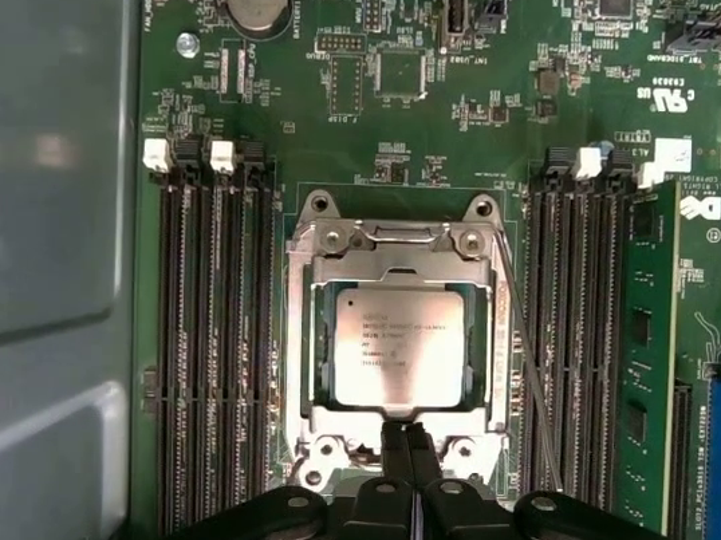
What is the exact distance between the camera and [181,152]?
0.165 meters

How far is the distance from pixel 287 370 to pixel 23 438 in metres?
0.077

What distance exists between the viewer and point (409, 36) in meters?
0.182

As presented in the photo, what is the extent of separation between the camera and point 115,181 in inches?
6.90

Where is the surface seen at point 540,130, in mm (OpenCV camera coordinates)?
(63, -49, 183)

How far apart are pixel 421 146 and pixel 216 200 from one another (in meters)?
0.072

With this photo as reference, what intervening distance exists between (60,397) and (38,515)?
1.27 inches

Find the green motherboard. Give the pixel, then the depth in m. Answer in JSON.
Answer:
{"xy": [515, 86], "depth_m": 0.182}

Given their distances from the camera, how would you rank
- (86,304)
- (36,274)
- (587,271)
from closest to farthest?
(36,274) < (86,304) < (587,271)

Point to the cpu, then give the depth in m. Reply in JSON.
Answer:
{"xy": [397, 349], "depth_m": 0.175}

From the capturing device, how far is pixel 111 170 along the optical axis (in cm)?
17.3

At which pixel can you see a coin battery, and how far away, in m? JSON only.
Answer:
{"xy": [257, 0], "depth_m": 0.176}

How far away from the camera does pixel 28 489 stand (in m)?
0.141

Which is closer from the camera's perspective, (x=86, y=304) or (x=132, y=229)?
(x=86, y=304)

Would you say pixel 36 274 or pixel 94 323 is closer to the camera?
pixel 36 274

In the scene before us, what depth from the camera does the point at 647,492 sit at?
0.526ft

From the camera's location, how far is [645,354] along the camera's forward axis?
6.49 inches

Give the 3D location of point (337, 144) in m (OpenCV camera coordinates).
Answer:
(-0.008, -0.043, 0.183)

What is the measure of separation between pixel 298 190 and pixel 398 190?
0.035 metres

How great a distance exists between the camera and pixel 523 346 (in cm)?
18.2
